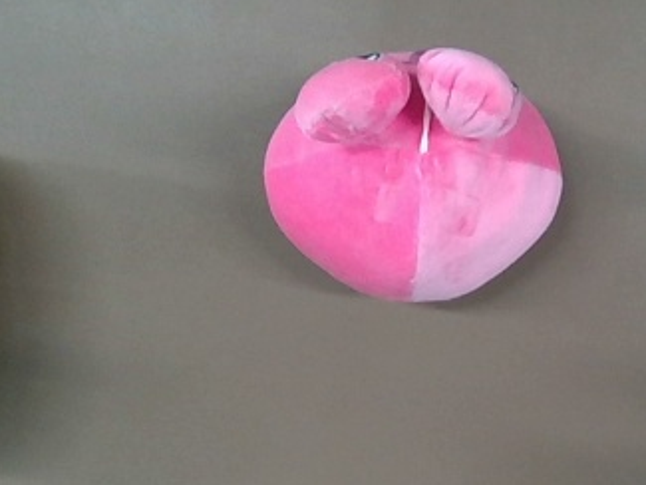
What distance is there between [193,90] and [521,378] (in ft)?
1.054

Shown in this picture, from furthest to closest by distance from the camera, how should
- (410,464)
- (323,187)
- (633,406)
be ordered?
(410,464) > (633,406) > (323,187)

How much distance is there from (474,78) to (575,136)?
0.199 meters

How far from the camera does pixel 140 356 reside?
61.8cm

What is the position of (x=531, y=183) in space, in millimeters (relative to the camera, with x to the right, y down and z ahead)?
(124, -35, 450)

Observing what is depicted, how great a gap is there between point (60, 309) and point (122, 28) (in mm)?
215

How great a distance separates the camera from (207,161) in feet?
1.927

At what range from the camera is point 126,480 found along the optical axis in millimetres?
635

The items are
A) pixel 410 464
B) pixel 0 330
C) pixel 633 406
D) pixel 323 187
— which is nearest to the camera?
pixel 323 187

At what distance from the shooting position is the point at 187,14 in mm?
575

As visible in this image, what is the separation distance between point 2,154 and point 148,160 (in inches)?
4.32

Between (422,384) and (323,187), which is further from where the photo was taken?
(422,384)

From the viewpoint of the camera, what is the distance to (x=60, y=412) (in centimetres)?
63.6

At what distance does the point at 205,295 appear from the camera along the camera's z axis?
60.2 centimetres

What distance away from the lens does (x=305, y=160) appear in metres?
0.455

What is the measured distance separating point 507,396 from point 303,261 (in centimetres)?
18.6

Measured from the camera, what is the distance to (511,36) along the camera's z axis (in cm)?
53.6

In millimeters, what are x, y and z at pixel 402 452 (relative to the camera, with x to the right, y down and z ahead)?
(62, 165, 591)

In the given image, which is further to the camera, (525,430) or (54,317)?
(54,317)

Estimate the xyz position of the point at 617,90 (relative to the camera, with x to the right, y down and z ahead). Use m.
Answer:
(0.207, -0.108, 0.527)

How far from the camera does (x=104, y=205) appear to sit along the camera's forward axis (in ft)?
1.988

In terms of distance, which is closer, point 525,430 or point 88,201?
point 525,430

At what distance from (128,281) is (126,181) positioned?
0.075 metres
